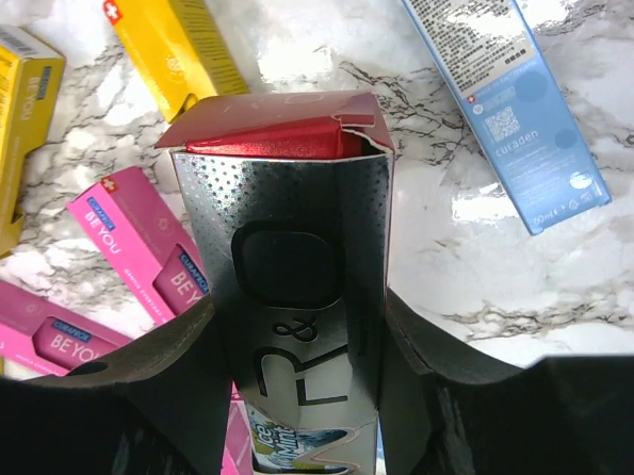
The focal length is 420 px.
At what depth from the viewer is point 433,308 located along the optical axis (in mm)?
260

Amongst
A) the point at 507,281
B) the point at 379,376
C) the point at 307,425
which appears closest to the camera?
the point at 379,376

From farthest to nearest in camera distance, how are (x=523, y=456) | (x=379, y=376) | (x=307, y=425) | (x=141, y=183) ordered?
(x=141, y=183) > (x=307, y=425) > (x=379, y=376) > (x=523, y=456)

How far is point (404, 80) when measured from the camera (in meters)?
0.214

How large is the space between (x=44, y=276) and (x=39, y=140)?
115 mm

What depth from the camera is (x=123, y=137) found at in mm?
266

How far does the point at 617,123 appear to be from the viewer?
0.652 feet

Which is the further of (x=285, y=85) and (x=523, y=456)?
(x=285, y=85)

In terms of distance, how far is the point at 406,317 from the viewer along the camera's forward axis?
0.335 ft

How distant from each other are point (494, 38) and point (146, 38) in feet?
0.523

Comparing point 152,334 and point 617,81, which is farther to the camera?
point 617,81

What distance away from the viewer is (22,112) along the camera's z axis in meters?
0.246

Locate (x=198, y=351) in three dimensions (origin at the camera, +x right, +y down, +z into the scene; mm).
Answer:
(-26, 25, 91)

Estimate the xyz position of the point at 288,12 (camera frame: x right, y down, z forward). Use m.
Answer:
(-0.015, -0.117, 0.215)

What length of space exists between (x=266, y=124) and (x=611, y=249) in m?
0.219

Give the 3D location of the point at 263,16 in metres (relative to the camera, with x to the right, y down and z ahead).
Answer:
(-0.028, -0.117, 0.218)

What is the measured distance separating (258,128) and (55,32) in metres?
0.242

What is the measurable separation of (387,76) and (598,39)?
97 millimetres

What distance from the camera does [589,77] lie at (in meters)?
0.194

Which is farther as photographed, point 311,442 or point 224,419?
point 311,442

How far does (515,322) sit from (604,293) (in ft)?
0.165

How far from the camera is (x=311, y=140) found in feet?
0.272

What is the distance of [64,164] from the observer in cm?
28.4
